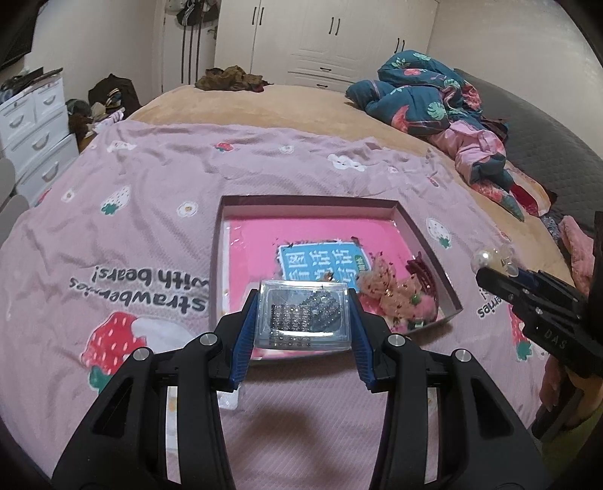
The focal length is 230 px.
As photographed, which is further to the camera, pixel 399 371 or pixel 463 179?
pixel 463 179

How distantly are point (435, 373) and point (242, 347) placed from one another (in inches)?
2.80

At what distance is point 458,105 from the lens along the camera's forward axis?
846 mm

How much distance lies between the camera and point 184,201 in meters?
0.34

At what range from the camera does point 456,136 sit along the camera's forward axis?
0.78 m

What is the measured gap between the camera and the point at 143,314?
205 millimetres

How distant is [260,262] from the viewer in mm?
292

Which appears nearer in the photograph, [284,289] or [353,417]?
[284,289]

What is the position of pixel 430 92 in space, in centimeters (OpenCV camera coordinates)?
(64.5, -73.8, 84.9)

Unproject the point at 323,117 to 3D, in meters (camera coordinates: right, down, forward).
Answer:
(0.092, -0.500, 0.847)

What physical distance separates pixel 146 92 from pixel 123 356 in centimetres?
329.2

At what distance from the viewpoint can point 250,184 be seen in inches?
15.32

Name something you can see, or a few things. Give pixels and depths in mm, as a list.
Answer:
- blue card (322, 262): 305 mm
- pink strawberry-print blanket (132, 233): 268 mm
- pink-lined tray (307, 202): 355 mm

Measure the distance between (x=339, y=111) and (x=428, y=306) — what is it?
1.02 metres

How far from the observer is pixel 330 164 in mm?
496

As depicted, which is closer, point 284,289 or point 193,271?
point 284,289

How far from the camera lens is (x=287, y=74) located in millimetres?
2007

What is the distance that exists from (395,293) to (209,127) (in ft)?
1.90
